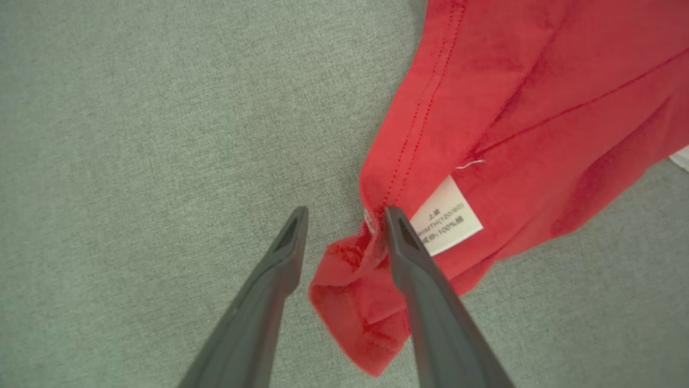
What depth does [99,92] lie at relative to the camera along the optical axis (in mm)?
142

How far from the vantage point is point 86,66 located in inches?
5.73

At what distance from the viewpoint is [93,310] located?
0.129m

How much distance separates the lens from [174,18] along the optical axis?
14.5 cm

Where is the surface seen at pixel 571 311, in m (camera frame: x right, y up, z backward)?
(0.115, -0.063, -0.126)

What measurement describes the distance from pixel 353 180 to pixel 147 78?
4.97 inches

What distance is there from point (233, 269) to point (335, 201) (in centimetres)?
5.9

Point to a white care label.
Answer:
(444, 215)

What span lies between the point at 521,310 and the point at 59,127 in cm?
26.7

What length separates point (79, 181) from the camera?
0.136 meters

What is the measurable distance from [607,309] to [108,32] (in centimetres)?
31.4

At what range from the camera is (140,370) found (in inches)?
4.96

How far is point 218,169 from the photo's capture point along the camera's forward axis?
0.431 ft

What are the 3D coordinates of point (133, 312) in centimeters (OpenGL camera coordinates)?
(-10.5, -6.4, -12.8)

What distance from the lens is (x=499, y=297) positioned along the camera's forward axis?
125mm
